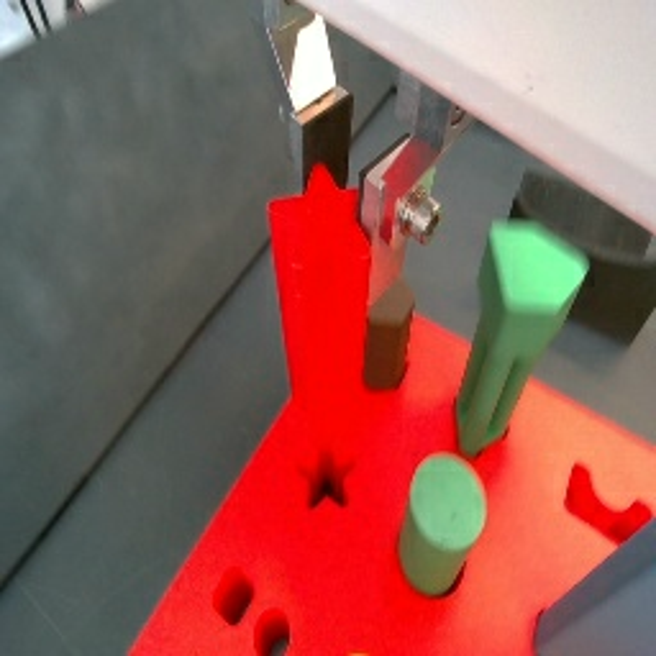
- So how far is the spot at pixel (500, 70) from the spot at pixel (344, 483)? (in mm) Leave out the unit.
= 199
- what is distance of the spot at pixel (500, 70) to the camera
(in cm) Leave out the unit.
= 6.5
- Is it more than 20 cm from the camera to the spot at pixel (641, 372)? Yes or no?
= yes
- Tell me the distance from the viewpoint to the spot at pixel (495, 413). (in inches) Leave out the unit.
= 8.9
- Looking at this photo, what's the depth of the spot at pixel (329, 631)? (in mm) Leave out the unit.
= 195
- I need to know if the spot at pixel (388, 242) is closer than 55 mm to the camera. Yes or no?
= no
